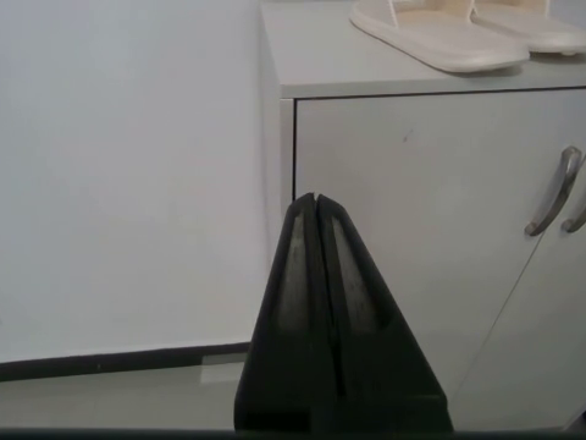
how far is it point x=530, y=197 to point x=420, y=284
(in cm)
12.6 cm

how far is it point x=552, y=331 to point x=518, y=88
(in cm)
35.1 cm

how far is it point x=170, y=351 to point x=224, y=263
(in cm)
27.4 cm

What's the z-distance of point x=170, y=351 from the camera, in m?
The camera is 0.832 m from point x=170, y=351.

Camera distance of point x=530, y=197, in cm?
Looks like 35.2 cm.

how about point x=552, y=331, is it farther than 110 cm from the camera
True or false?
false

